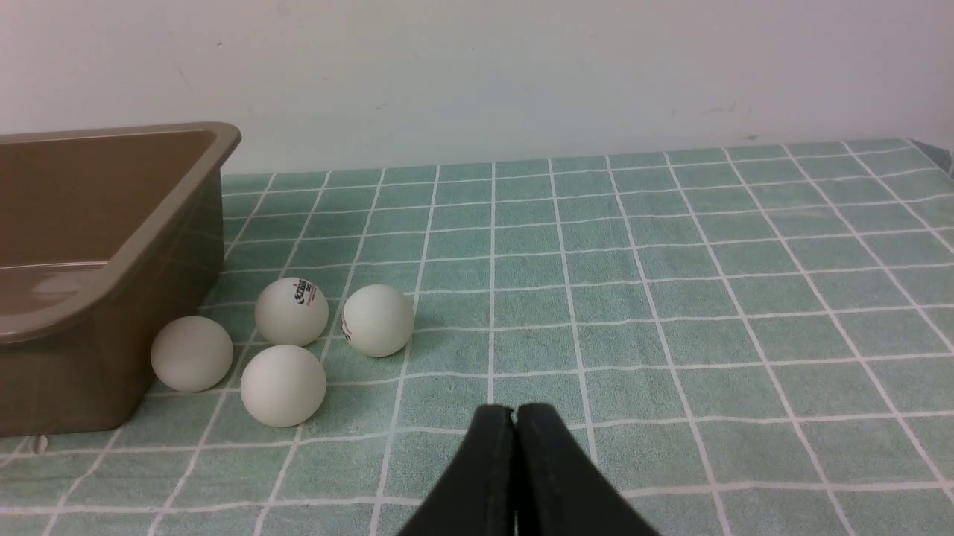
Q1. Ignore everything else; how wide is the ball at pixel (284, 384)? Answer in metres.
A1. about 0.040 metres

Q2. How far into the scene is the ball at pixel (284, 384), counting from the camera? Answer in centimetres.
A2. about 32.2 centimetres

